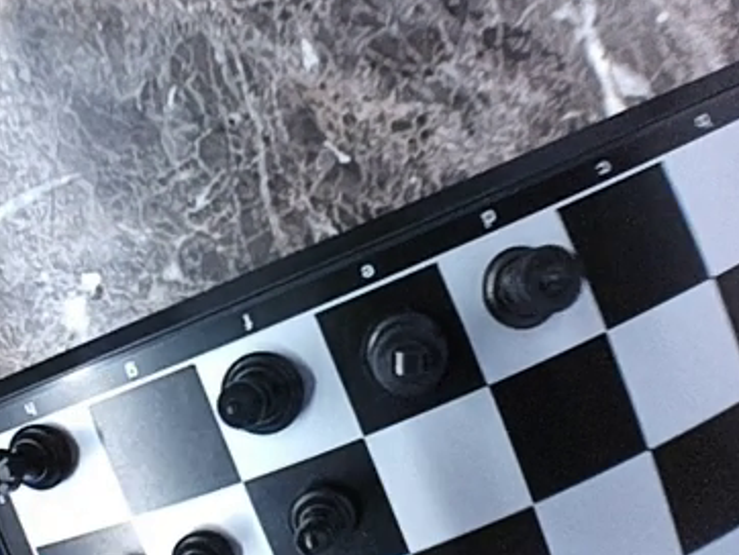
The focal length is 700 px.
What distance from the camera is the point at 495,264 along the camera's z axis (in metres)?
0.160

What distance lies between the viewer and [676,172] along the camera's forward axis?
0.539 feet

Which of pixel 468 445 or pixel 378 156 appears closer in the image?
pixel 468 445

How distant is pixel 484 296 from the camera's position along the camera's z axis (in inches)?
6.26

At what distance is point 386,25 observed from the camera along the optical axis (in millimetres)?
186

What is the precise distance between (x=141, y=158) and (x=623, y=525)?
161 millimetres

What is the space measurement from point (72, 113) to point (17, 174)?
0.025 m

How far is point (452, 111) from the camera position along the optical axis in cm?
18.4

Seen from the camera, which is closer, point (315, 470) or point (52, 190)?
point (315, 470)

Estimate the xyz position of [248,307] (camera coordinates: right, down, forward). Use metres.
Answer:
(-0.029, 0.007, 0.166)

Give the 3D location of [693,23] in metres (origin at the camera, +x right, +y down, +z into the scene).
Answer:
(0.097, -0.073, 0.183)

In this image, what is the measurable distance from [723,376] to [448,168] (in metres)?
0.090

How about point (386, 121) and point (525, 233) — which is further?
point (386, 121)

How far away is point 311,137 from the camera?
0.608 feet

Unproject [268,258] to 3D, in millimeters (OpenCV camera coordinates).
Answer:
(-27, -5, 184)

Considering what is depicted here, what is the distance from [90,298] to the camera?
0.185 m

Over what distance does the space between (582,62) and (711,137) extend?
0.042 metres

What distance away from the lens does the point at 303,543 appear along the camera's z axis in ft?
0.460

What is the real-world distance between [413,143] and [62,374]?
110 mm

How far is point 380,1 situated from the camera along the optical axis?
18.7 cm
